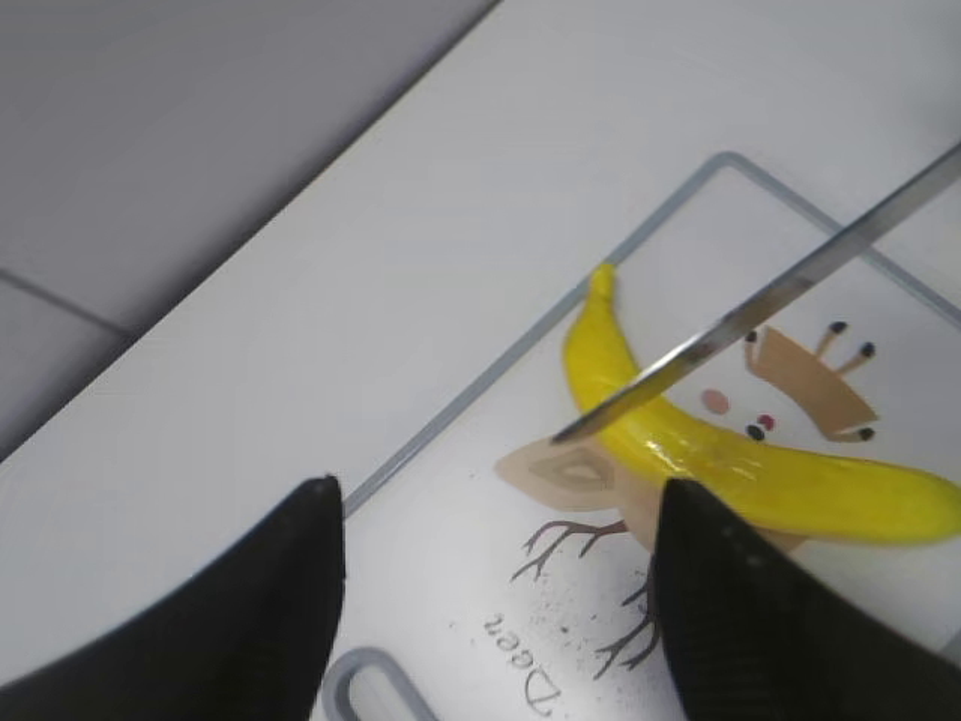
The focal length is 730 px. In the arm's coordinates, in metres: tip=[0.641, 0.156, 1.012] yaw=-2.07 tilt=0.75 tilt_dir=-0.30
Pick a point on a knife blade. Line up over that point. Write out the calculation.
Knife blade: pixel (751, 316)
Where the gripper would land: (579, 598)
Error right in the image ≈ 0.088 m
Error up in the image ≈ 0.130 m
Image right, in the arm's axes = (cos(yaw), sin(yaw)) = (cos(-2.07), sin(-2.07)) = (-0.479, -0.878)
Image up, in the arm's axes = (-sin(yaw), cos(yaw)) = (0.878, -0.479)
Move = error right × image right + error up × image up = 0.088 × (-0.479, -0.878) + 0.130 × (0.878, -0.479) = (0.072, -0.140) m
Goal = tip + move = (0.641, 0.156) + (0.072, -0.140) = (0.713, 0.016) m
Length of the move = √(0.072² + (-0.140)²) = 0.157 m
Lined up before the move (within 0.02 m)? 0.157 ≥ 0.02, so no
